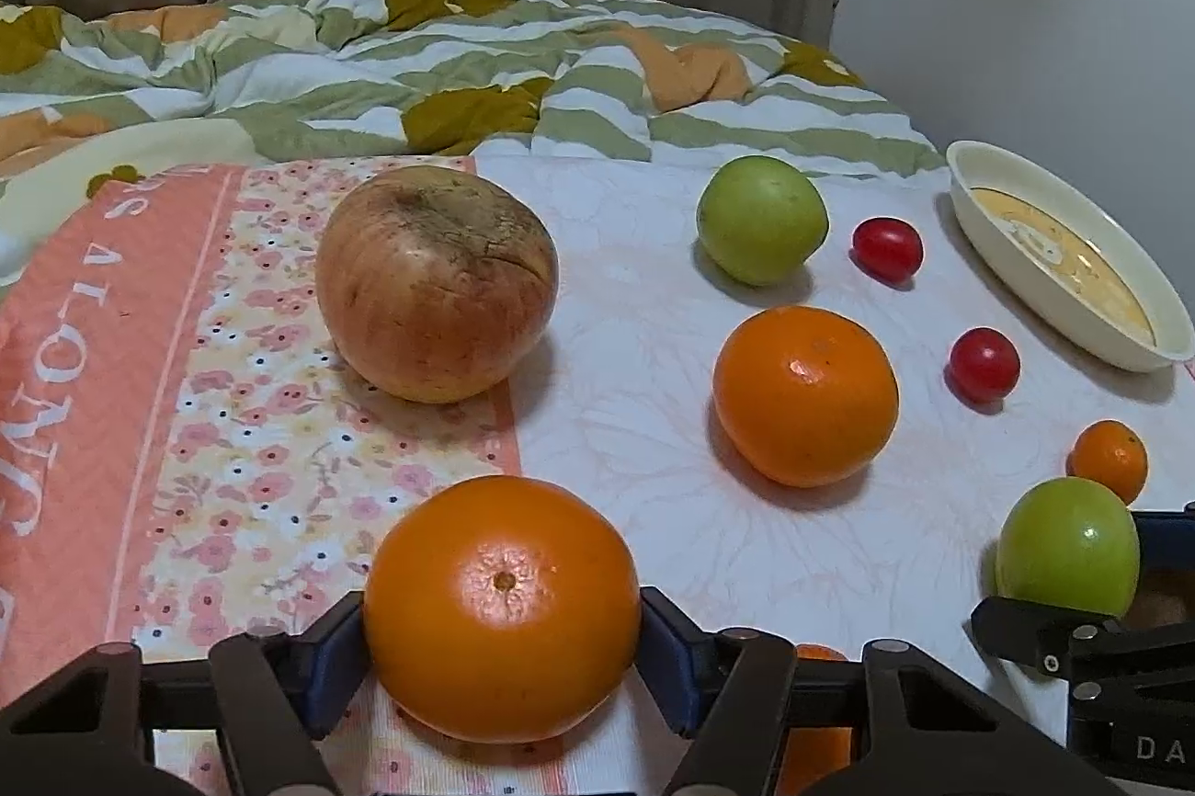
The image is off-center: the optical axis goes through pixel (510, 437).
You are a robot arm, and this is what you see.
> In cm, what is the displacement from the camera's optical center to the green apple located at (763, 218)? Use the axes x right, y down, z forward.
9.6, -8.8, 23.5
